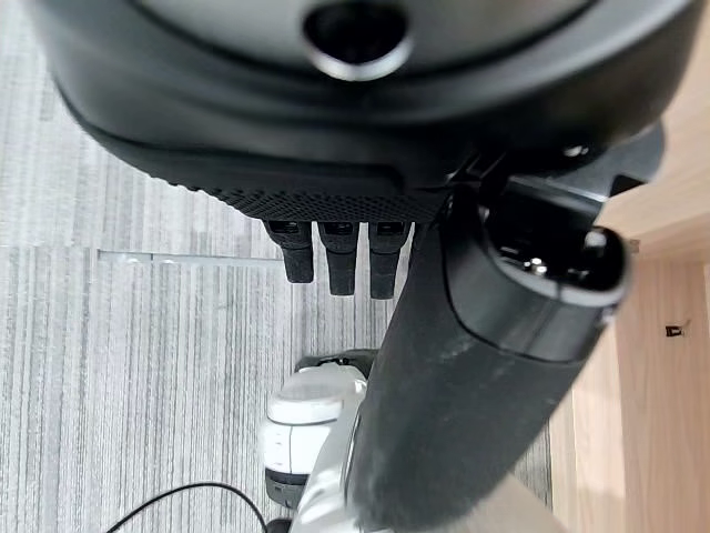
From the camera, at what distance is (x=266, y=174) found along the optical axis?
63 mm

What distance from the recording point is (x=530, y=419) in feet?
0.214

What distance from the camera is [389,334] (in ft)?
0.265

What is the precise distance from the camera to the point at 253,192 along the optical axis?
73 mm

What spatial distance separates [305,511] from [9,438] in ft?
2.142

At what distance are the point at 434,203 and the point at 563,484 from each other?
769 mm

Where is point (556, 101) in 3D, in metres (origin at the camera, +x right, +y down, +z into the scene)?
(0.027, -0.026, 0.048)

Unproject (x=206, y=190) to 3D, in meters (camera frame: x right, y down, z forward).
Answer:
(-0.035, -0.019, 0.072)

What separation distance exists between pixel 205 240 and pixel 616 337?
771mm

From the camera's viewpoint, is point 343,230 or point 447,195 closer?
point 447,195

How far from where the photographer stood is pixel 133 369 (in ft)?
1.771

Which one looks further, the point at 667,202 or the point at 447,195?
the point at 667,202

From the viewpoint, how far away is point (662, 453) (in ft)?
2.057

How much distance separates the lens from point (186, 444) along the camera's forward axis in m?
0.548

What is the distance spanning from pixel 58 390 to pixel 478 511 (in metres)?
0.680

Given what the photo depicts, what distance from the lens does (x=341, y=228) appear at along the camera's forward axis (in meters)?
0.126

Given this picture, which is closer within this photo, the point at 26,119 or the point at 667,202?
the point at 667,202

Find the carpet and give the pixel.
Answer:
(134, 334)
